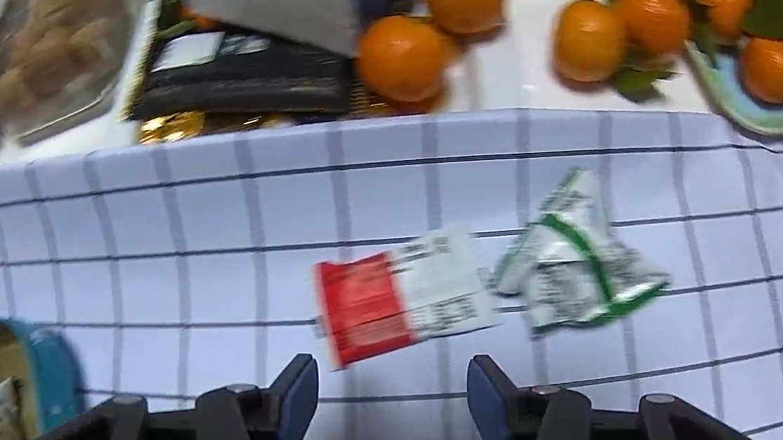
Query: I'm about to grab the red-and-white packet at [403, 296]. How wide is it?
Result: 4.0 centimeters
